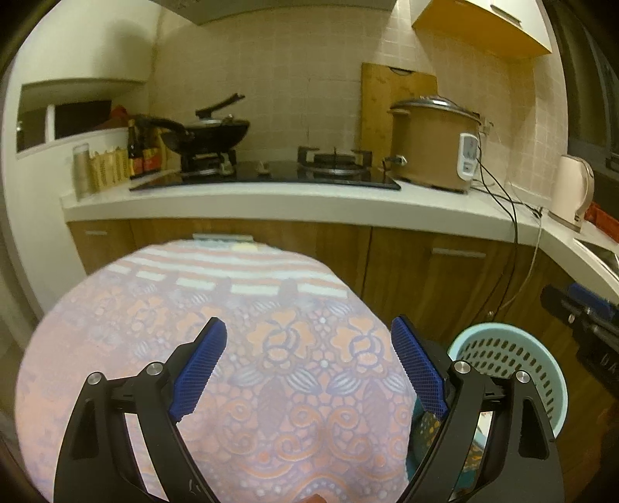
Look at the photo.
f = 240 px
Which is nearer in depth, point (241,239) or point (393,431)? Answer in JSON.

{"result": "point (393,431)"}

Which is nearer to us in this shot, point (423,108) or point (244,416)? Answer in JSON.

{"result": "point (244,416)"}

Point (247,112): how much farther than point (305,185)? I need it in m. Answer in JSON.

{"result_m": 0.393}

Point (221,241) closer than 0.27 m to the lens? Answer in JSON.

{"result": false}

